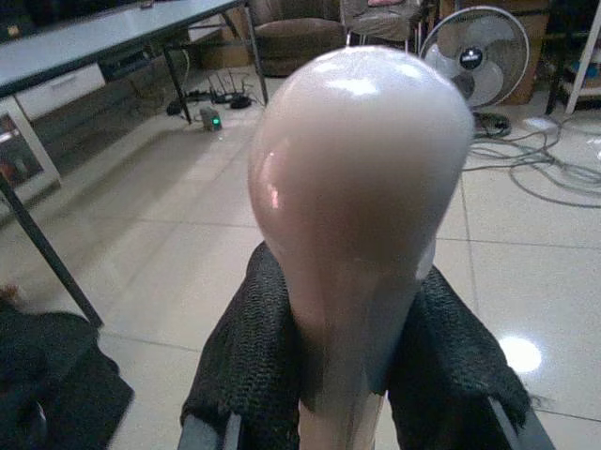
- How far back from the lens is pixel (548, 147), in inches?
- About 59 in from the camera.
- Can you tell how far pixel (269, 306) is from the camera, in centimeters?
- It's 7 cm away.
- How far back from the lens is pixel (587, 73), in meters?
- Maybe 1.65 m.
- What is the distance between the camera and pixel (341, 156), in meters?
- 0.06 m.
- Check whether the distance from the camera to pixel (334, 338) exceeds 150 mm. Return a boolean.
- False
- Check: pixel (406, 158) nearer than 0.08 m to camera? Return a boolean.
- True
